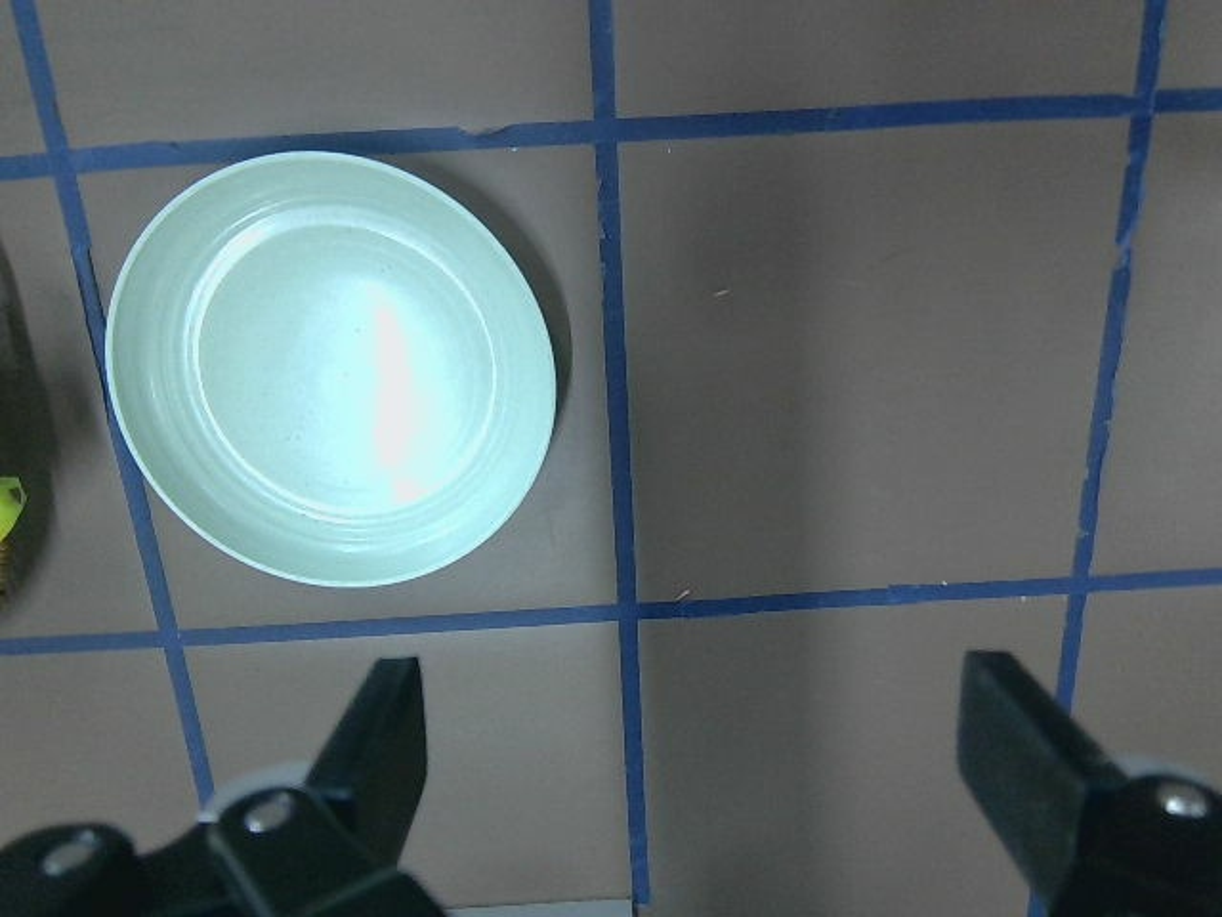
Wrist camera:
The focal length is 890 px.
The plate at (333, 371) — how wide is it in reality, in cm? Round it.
Something like 20 centimeters.
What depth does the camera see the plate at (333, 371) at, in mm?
About 420 millimeters from the camera.
